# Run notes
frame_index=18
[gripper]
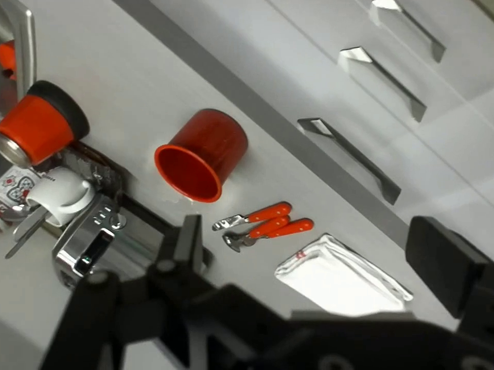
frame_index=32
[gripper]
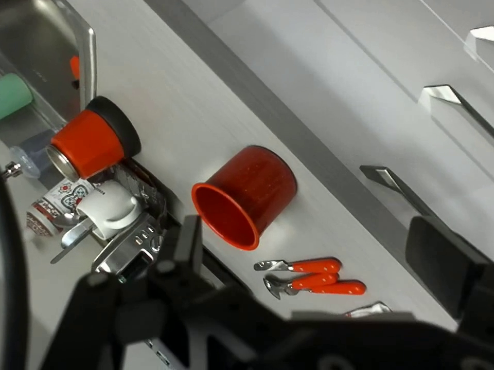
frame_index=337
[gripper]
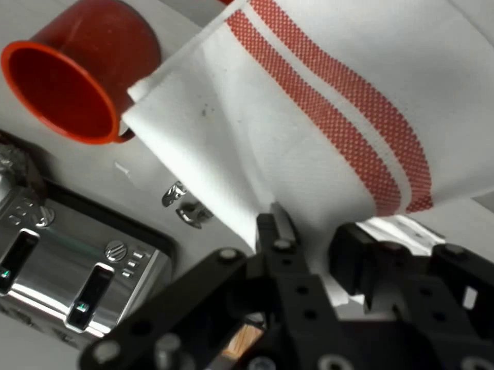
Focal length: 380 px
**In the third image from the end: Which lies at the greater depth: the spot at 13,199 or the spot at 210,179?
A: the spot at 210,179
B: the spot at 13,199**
B: the spot at 13,199

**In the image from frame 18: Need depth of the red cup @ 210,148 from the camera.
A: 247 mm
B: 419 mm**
B: 419 mm

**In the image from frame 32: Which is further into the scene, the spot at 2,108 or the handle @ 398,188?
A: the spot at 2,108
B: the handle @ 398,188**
A: the spot at 2,108

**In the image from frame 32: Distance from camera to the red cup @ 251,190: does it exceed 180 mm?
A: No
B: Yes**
B: Yes

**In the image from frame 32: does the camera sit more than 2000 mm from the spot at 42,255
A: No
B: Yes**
A: No

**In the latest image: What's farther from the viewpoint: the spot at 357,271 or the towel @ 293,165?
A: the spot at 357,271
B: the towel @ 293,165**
B: the towel @ 293,165

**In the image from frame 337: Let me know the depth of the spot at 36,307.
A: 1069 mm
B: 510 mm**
B: 510 mm

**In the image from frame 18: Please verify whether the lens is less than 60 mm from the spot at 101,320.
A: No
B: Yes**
A: No

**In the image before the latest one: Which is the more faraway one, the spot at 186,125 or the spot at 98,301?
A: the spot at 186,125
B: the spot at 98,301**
A: the spot at 186,125

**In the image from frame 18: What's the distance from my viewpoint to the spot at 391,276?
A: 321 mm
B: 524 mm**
B: 524 mm

